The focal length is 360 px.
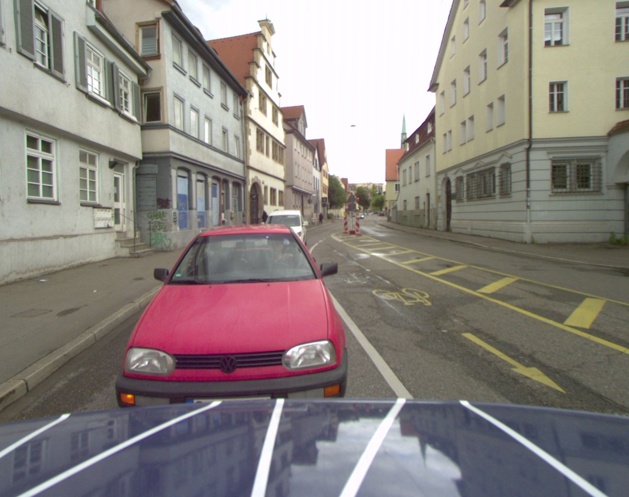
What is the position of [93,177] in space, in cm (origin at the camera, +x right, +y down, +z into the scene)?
(-686, -219, 1025)

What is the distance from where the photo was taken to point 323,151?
197 ft

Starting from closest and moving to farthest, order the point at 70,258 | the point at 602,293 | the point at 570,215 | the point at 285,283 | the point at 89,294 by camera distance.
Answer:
the point at 285,283 < the point at 89,294 < the point at 602,293 < the point at 70,258 < the point at 570,215

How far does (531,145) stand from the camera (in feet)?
52.9

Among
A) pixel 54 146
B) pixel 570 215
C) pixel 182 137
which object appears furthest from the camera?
pixel 570 215

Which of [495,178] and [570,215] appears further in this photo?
[495,178]

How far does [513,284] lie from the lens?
8.67m

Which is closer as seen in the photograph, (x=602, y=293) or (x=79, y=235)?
(x=602, y=293)

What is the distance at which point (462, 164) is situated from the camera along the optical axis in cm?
2299

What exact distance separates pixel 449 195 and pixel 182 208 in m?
19.5

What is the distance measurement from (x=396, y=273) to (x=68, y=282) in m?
8.24

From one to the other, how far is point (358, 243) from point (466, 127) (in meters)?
10.7

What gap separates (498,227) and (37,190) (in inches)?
754

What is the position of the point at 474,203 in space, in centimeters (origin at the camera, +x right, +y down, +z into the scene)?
(913, -268, 2174)

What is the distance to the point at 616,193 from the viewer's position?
1605 centimetres

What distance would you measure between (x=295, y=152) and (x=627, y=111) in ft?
87.6

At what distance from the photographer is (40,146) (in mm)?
8046

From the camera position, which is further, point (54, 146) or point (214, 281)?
point (54, 146)

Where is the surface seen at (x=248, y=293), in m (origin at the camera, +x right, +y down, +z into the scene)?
(-0.64, 0.42, 3.34)

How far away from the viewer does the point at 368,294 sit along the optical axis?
24.6 ft

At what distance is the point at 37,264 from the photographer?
7.72m

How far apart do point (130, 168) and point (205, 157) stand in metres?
4.74

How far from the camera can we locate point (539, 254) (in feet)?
46.8
